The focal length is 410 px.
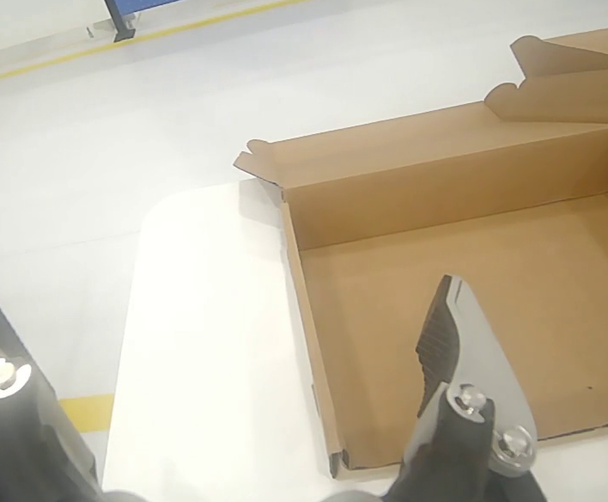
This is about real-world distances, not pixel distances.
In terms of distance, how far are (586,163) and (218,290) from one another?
0.361m

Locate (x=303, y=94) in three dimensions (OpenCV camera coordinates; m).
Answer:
(-0.003, -0.725, 1.945)

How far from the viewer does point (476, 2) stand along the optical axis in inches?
92.32

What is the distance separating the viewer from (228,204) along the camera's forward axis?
480 millimetres

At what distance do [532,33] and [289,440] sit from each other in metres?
2.356

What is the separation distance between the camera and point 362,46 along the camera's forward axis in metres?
2.171

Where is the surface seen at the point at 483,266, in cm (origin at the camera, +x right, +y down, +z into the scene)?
(15.6, 1.4, 38.4)

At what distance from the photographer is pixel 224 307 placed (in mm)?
383

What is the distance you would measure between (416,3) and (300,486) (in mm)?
2726

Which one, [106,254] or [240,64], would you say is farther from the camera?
[240,64]

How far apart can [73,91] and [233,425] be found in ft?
8.730

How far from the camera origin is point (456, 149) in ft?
1.311

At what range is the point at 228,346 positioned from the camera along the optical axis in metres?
0.354

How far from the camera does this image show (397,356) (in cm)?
33.2

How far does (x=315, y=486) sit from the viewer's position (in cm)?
28.0

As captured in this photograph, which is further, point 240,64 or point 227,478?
point 240,64

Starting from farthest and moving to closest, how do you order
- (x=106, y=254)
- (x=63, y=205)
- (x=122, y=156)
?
(x=122, y=156)
(x=63, y=205)
(x=106, y=254)

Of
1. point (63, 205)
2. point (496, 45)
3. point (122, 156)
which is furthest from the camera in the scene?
point (496, 45)

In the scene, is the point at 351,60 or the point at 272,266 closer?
the point at 272,266

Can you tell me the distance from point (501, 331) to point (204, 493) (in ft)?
0.839

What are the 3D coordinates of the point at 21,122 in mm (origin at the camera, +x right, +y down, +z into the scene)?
(-1634, -757, 2166)

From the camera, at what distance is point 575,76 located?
0.425 metres

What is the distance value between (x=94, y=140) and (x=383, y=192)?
6.495 feet
